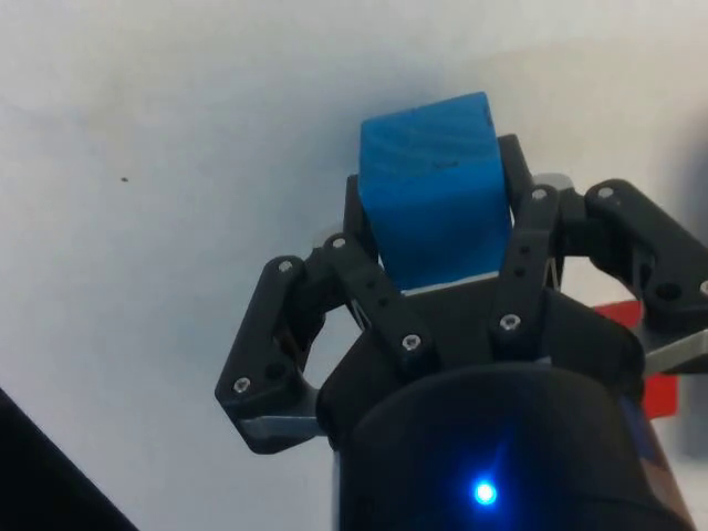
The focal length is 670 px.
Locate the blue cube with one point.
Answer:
[435, 188]

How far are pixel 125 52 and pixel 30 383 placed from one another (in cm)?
26.1

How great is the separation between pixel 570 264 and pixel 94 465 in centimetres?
38.4

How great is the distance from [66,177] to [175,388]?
170 mm

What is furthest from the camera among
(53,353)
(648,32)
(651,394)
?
(53,353)

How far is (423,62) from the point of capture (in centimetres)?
29.8

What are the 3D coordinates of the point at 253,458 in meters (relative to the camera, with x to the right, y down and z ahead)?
(-0.077, 0.136, 0.508)

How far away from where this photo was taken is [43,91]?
314mm

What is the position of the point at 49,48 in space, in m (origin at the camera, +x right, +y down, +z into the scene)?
(-0.136, -0.102, 0.300)

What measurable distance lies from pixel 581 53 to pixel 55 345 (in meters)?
0.349

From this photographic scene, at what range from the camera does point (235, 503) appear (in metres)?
0.552

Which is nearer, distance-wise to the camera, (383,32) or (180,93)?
(383,32)

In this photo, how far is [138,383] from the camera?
453mm

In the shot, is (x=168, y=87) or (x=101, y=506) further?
(x=101, y=506)

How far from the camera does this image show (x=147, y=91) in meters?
0.312

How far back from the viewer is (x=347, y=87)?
1.007 ft

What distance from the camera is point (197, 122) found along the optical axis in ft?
1.055

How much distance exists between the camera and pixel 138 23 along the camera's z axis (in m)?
0.292
